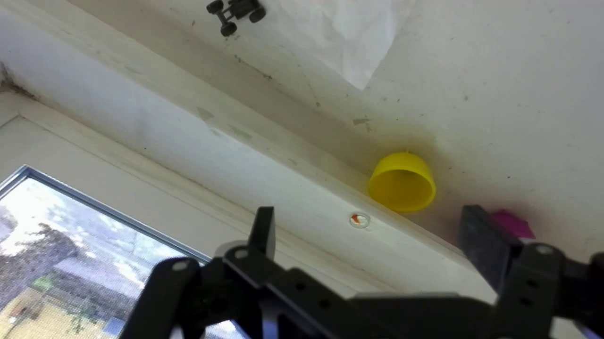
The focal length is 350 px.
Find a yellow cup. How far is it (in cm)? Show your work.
Location: (402, 183)
Edge pixels: (375, 166), (433, 200)
Span in pixels = sqrt((433 - 375)^2 + (200 - 166)^2) = 67 px
Physical span ≈ 6.0 cm
Distance = focal length * physical span / span in pixels = 350 * 6.0 / 67 = 31.3 cm
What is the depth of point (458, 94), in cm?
27.0
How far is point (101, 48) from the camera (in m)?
0.256
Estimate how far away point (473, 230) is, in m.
0.149
